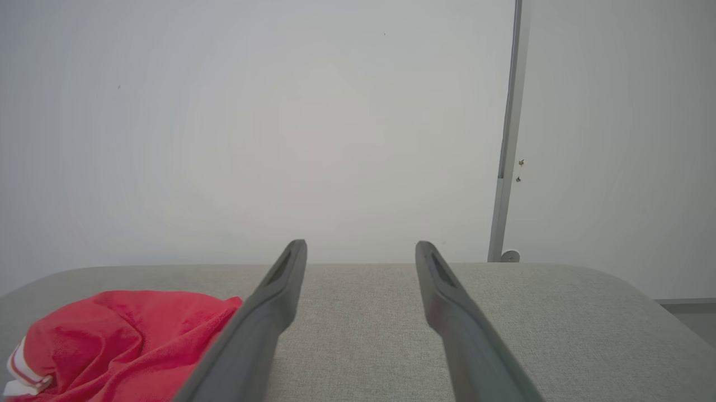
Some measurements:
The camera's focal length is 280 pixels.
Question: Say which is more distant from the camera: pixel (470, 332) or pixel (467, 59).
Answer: Pixel (467, 59)

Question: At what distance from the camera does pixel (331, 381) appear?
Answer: 9.8 inches

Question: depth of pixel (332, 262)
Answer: 24.9 inches

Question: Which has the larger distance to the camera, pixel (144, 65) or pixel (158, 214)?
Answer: Pixel (158, 214)

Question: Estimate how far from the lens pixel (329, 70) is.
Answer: 20.3 inches

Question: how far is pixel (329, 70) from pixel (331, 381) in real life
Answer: 19.1 inches

